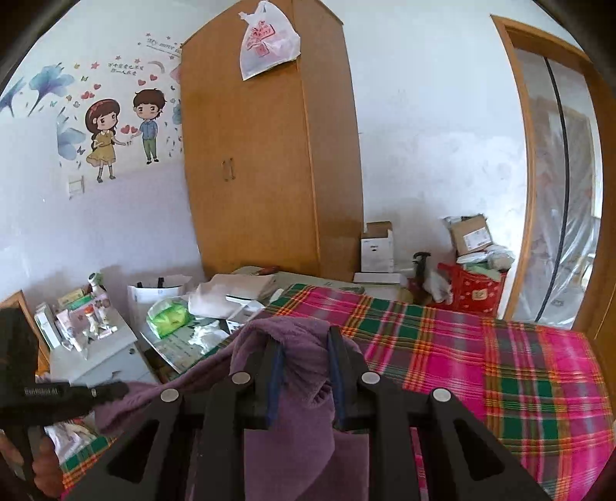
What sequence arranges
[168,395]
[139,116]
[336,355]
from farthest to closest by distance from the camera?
[139,116] > [336,355] > [168,395]

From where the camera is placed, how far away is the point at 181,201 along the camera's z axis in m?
1.209

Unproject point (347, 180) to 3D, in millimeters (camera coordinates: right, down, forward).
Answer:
(200, -432, 1071)

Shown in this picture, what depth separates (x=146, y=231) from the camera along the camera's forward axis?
41.88 inches

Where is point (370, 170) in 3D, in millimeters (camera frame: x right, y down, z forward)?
(363, -562, 1205)

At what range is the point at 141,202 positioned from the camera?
3.292 ft

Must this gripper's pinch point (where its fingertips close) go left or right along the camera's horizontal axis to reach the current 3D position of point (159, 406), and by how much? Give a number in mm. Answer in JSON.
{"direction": "left", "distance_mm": 51}

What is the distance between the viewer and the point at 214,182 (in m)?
1.054

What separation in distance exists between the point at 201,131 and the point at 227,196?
401mm

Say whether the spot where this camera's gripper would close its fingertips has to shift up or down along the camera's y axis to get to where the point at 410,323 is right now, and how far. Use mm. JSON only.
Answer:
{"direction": "down", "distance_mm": 63}

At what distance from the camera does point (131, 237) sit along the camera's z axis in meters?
0.991

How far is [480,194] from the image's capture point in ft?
3.007

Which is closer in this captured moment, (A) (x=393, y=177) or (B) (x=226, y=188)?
(B) (x=226, y=188)

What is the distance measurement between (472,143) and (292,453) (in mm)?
1332

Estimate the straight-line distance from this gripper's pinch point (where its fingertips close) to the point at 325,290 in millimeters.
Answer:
438

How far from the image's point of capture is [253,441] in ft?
0.322

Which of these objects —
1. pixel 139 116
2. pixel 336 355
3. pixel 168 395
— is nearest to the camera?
pixel 168 395

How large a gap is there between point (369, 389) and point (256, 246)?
1029 mm

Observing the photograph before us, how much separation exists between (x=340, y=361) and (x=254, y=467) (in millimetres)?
81

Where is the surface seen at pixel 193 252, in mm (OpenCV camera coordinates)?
(-693, -113, 1345)

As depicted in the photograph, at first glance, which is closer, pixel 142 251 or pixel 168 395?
pixel 168 395

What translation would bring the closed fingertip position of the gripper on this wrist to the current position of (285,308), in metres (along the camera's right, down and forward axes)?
(-0.045, 0.044, 0.379)

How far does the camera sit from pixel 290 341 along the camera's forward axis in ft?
0.348

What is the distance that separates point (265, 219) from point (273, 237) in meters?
0.082

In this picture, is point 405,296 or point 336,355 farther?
point 405,296

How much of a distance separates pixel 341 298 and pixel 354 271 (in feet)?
2.634

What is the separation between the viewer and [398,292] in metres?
1.145
